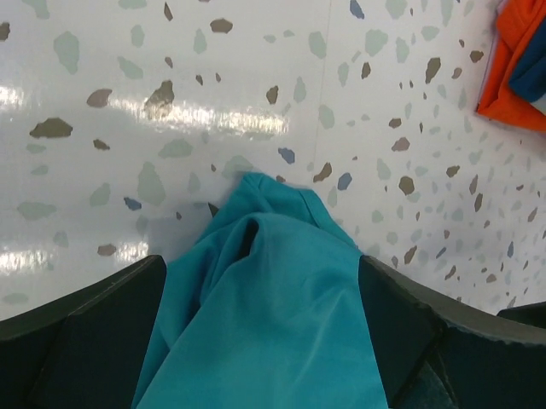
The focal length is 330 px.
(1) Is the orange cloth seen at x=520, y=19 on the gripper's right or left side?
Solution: right
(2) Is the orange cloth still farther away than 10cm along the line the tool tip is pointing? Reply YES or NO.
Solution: YES
